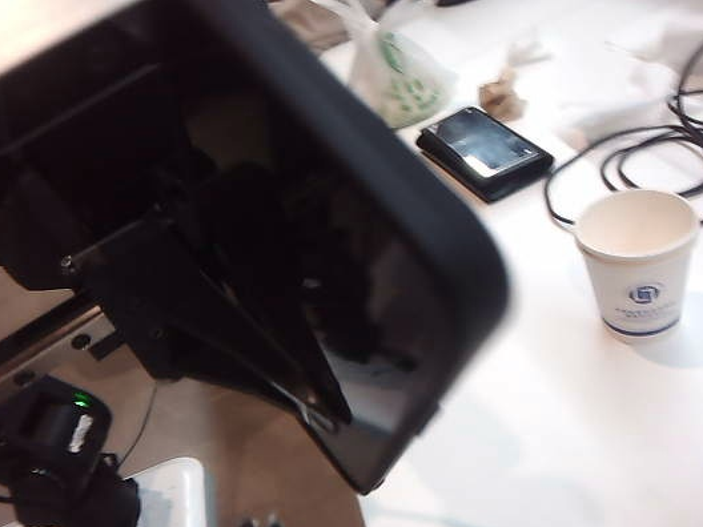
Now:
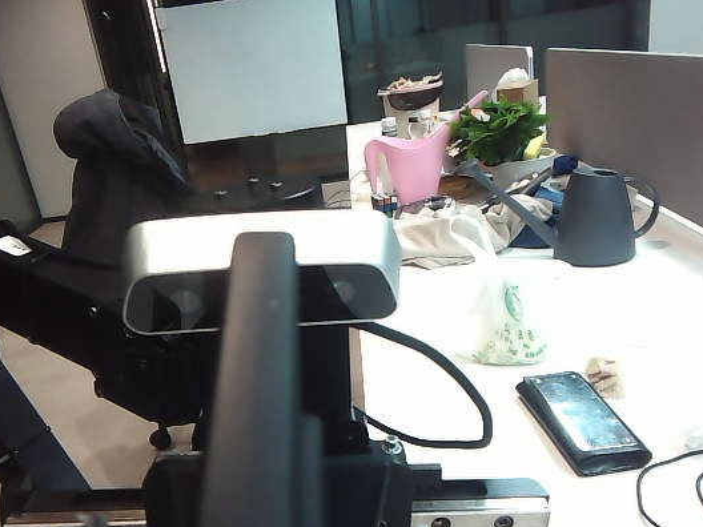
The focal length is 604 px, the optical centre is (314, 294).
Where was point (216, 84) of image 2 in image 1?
out of view
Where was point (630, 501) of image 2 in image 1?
[539, 208]
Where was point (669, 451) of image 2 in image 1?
[571, 151]
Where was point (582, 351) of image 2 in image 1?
[475, 86]
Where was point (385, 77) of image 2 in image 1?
out of view
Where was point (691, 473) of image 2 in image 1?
[595, 163]
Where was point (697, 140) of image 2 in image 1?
out of view
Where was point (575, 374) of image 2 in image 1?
[471, 109]
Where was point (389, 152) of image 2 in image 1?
out of view
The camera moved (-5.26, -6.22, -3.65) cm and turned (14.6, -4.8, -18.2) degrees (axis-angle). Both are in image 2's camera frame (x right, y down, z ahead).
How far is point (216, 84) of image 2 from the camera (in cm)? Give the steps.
In image 1: out of view, so can't triangulate
Depth ≈ 371.6 cm
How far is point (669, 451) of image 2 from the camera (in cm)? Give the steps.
In image 1: (571, 151)
Lens distortion: small
Corrected for the turn = (571, 151) rotated by (-14.6, 4.8, 18.2) degrees = (638, 400)
Parallax in y = 400 − 451 = -51 px
Pixels from centre = 400 − 294 = 106 px
Depth = (focal length × move down − pixels from centre × move ahead) ÷ parallax = (604 × (-6.22) − 106 × (-3.65)) ÷ (-51) = (-3756.88 − (-386.9)) ÷ (-51) = -3369.98 ÷ (-51) = 66.1 cm
